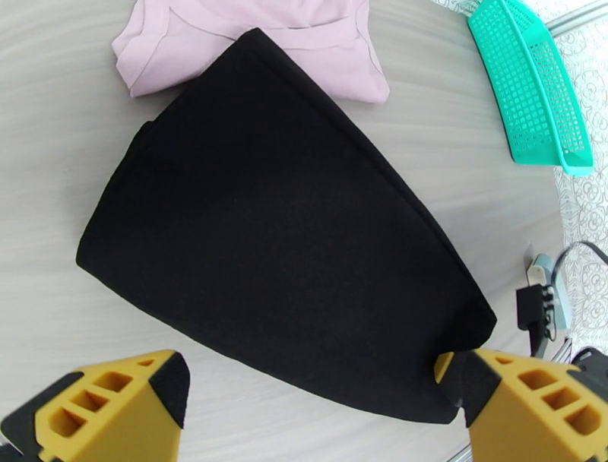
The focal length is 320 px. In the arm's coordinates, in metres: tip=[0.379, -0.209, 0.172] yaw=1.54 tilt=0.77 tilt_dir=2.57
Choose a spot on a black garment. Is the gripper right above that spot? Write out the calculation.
Black garment: pixel (251, 222)
Spot straight below the gripper: (227, 318)
Error right in the picture ≈ 0.017 m
Error up in the picture ≈ 0.074 m
Picture right, in the arm's axes = (cos(yaw), sin(yaw)) = (cos(1.54), sin(1.54)) = (0.031, 1.000)
Picture up, in the arm's axes = (-sin(yaw), cos(yaw)) = (-1.000, 0.031)
Move = error right × picture right + error up × picture up = 0.017 × (0.031, 1.000) + 0.074 × (-1.000, 0.031) = (-0.073, 0.019) m
Goal = tip + move = (0.379, -0.209) + (-0.073, 0.019) = (0.306, -0.190) m
Length of the move = √((-0.073)² + 0.019²) = 0.075 m
Lined up (within 0.02 m)? 0.075 ≥ 0.02, so no
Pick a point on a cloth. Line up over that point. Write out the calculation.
Cloth: pixel (172, 39)
Spot straight below the gripper: (227, 318)
Error right in the picture ≈ -0.072 m
Error up in the picture ≈ 0.217 m
Picture right, in the arm's axes = (cos(yaw), sin(yaw)) = (cos(1.54), sin(1.54)) = (0.031, 1.000)
Picture up, in the arm's axes = (-sin(yaw), cos(yaw)) = (-1.000, 0.031)
Move = error right × picture right + error up × picture up = -0.072 × (0.031, 1.000) + 0.217 × (-1.000, 0.031) = (-0.219, -0.065) m
Goal = tip + move = (0.379, -0.209) + (-0.219, -0.065) = (0.160, -0.274) m
Length of the move = √((-0.219)² + (-0.065)²) = 0.228 m
Lined up already (within 0.02 m)? 0.228 ≥ 0.02, so no
